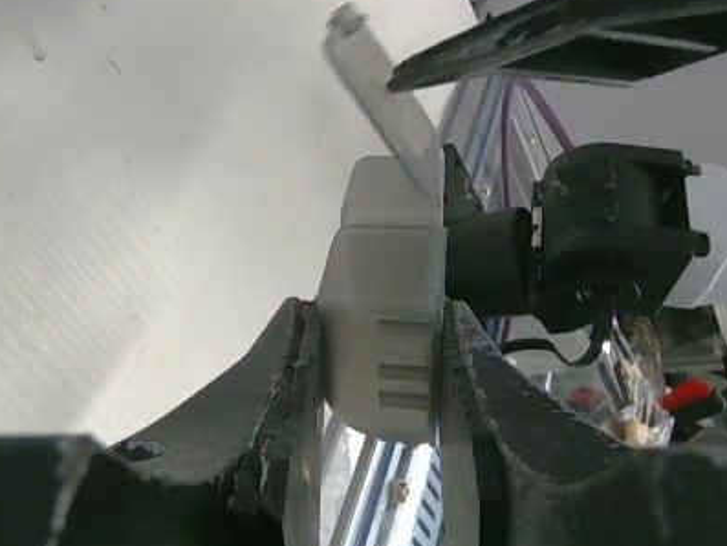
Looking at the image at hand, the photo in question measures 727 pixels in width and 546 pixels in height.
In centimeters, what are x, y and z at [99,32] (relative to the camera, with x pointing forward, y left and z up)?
(24.1, 9.0, 8.2)

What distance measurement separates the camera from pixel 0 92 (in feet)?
0.679

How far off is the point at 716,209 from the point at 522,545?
13.31 inches

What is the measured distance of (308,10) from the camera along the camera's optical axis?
1.175ft

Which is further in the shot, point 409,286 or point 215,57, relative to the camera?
point 215,57

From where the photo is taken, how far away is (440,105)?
487 millimetres

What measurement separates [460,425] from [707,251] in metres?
0.291

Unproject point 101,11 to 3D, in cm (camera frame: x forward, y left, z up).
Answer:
(24.3, 9.0, 9.0)

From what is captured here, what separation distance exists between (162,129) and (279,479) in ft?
0.712

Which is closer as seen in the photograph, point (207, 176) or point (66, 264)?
point (66, 264)

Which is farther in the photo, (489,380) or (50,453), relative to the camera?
(489,380)

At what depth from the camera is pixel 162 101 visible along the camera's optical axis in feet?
0.861

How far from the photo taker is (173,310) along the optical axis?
0.832 ft

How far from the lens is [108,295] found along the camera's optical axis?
9.12 inches

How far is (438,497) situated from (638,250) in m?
0.178

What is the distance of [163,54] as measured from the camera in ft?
0.874

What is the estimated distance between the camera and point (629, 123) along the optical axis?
668 millimetres
